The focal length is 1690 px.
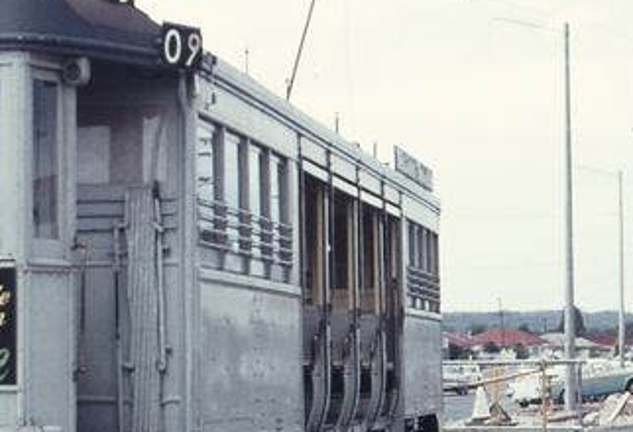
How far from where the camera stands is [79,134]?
36.5 feet

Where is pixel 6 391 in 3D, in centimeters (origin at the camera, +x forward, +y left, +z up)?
(1007, 186, -106)

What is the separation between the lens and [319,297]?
14.8 m

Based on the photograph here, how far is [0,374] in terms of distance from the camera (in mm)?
10080

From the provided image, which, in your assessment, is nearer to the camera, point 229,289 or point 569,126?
point 229,289

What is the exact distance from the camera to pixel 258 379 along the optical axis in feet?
40.8

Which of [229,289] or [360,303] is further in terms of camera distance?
[360,303]

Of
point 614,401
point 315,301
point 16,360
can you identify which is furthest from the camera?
point 614,401

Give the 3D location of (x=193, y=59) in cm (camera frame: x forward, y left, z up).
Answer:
(1101, 80, 102)

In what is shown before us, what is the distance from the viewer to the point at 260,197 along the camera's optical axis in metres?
12.8

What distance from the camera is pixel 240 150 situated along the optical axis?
40.3ft

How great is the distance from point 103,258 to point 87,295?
26 centimetres

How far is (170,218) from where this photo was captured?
1098 cm

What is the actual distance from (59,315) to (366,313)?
6.52 meters

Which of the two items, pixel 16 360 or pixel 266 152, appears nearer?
pixel 16 360

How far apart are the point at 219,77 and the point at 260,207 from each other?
1.37 m

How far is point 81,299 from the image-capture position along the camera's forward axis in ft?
34.9

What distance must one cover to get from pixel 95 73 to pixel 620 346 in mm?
63910

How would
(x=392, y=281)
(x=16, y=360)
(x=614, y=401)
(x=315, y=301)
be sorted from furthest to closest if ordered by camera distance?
(x=614, y=401) → (x=392, y=281) → (x=315, y=301) → (x=16, y=360)

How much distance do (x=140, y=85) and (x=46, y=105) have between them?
842mm

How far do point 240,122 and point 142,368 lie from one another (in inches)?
89.7

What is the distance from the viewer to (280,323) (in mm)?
13249

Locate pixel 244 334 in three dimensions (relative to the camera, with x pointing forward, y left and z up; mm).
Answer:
(12067, 514, -851)
